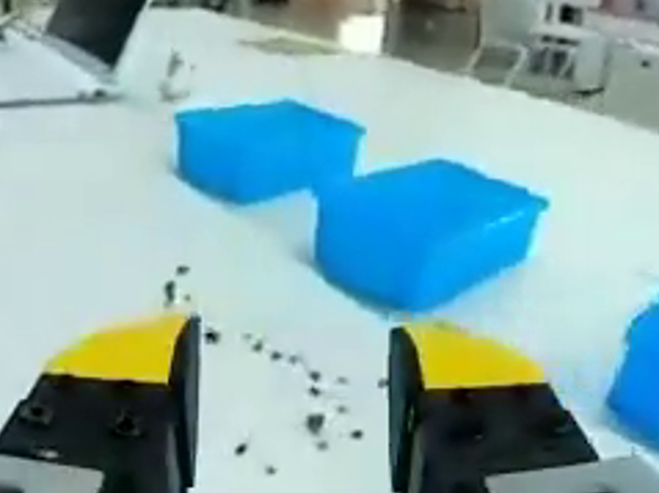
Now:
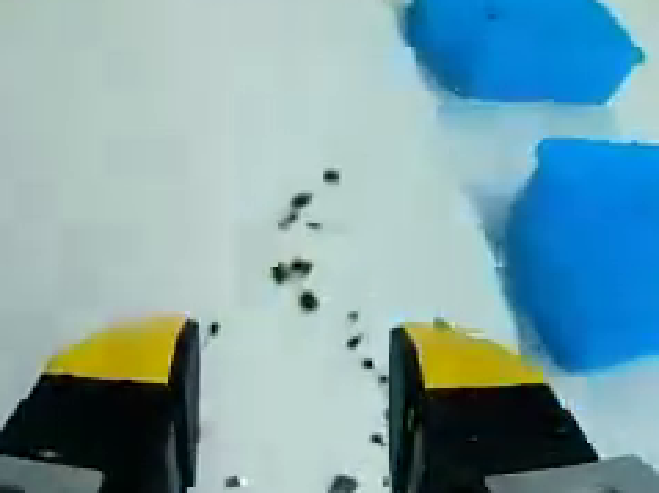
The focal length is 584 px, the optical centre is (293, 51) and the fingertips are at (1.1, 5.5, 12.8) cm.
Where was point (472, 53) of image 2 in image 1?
[237, 172]
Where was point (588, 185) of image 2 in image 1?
[362, 208]
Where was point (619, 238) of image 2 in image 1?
[397, 221]
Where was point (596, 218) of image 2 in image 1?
[380, 224]
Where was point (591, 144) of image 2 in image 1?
[350, 184]
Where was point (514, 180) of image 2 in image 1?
[308, 227]
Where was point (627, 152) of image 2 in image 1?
[378, 181]
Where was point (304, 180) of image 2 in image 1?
[164, 278]
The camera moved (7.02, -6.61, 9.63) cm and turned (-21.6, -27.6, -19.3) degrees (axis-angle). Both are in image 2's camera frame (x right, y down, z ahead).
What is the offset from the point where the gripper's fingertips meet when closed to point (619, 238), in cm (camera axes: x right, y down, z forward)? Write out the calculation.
Same point in image 1: (397, 221)
Lens distortion: too large to triangulate
Estimated depth ≈ 25.4 cm
Right of the camera ≈ 16.7 cm
Down from the camera ≈ 9.6 cm
Offset = (right, down, depth) - fingertips = (16.7, 9.6, 25.4) - (1.1, 5.5, 12.8) = (15.6, 4.1, 12.6) cm
Between the fingers? no
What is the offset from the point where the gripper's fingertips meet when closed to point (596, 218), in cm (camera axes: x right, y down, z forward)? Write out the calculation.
Same point in image 1: (380, 224)
Lens distortion: too large to triangulate
Estimated depth ≈ 25.9 cm
Right of the camera ≈ 15.4 cm
Down from the camera ≈ 8.5 cm
Offset = (right, down, depth) - fingertips = (15.4, 8.5, 25.9) - (1.1, 5.5, 12.8) = (14.3, 3.0, 13.1) cm
Between the fingers? no
